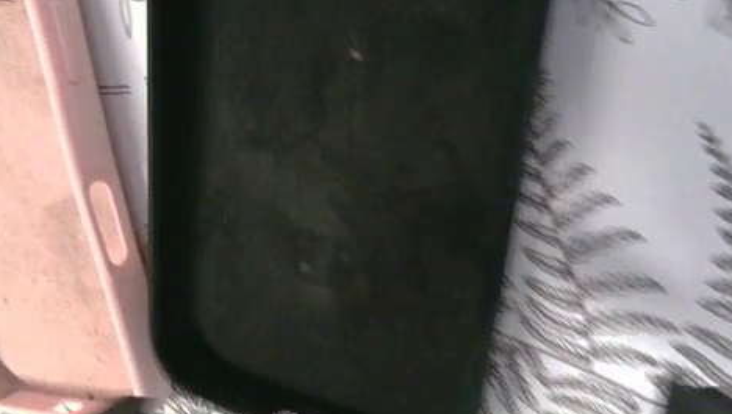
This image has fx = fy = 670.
Checking: how far is the spot at (x=315, y=36) from my camera right now?
a: 18 centimetres b: 9 centimetres c: 13 centimetres
c

Say whether the spot at (x=432, y=230) sits closer to the lens than the spot at (x=16, y=203) does.
a: Yes b: No
a

Who's closer to the camera, the spot at (x=227, y=283) or the spot at (x=394, y=44)?
a: the spot at (x=394, y=44) b: the spot at (x=227, y=283)
a

What distance separates the spot at (x=432, y=230) from the spot at (x=576, y=160)?
a: 3 centimetres b: 5 centimetres
a

I need to know if the spot at (x=640, y=410) is closer than 28 centimetres to the camera.
a: Yes b: No
a

What's the depth to the spot at (x=576, y=160)?
a: 8 centimetres b: 12 centimetres
b

Please estimate how far the spot at (x=227, y=283) lies from the spot at (x=16, y=203).
a: 15 centimetres b: 23 centimetres c: 7 centimetres d: 10 centimetres
c

